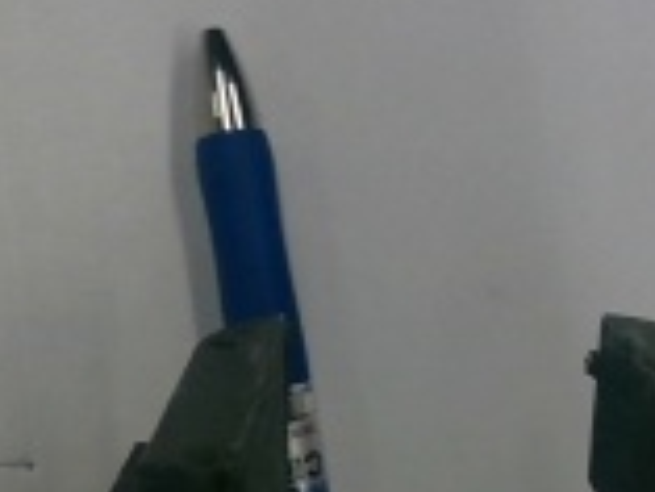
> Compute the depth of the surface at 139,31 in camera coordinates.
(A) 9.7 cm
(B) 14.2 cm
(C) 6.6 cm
B
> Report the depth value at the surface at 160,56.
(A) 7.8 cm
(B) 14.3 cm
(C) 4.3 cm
B
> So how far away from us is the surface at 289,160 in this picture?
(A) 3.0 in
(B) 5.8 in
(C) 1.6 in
B
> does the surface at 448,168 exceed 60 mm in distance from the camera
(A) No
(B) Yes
B
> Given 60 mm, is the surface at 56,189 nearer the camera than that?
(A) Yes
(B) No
B
